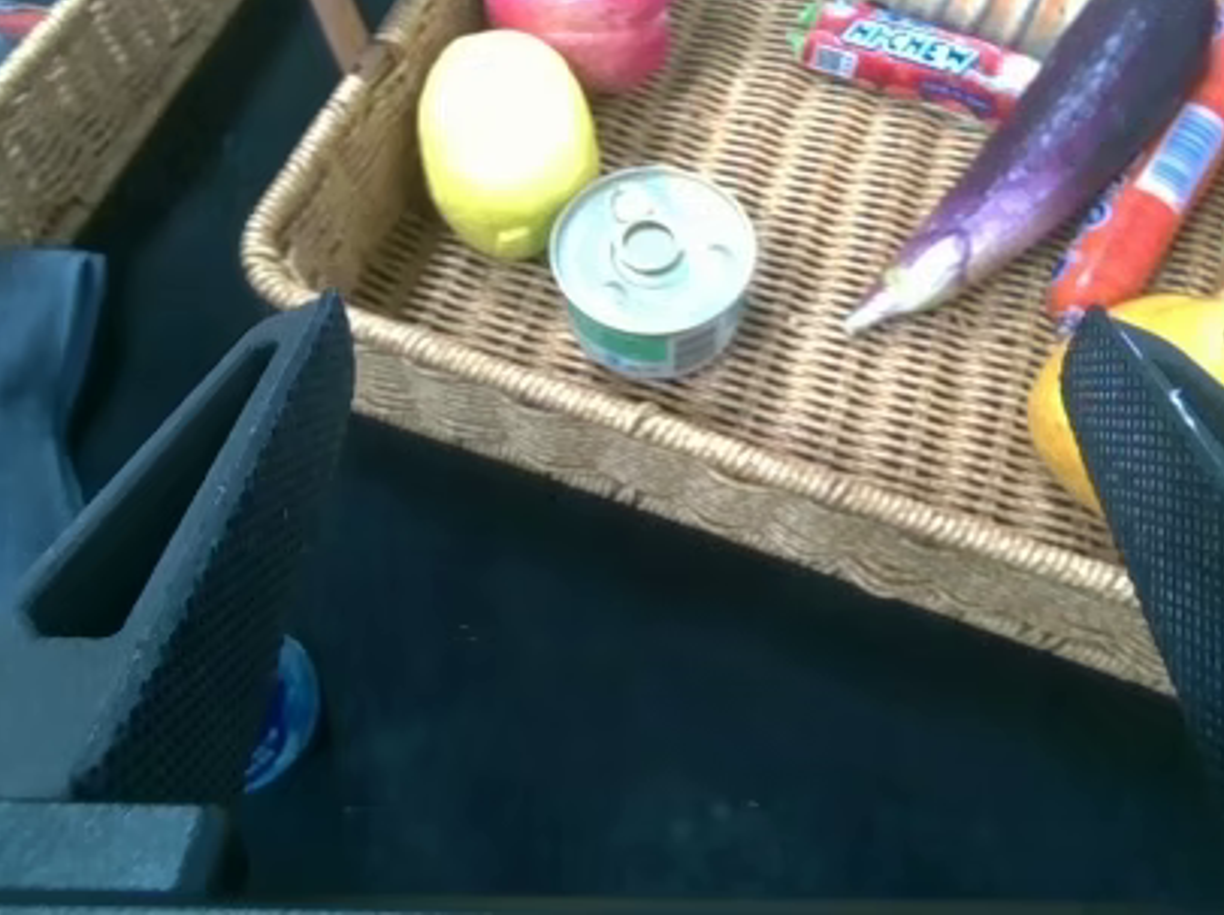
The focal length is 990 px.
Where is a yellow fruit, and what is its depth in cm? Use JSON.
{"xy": [509, 149], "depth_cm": 32.6}
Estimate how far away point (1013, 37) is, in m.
0.386
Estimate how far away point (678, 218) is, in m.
0.328
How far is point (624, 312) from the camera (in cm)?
31.2
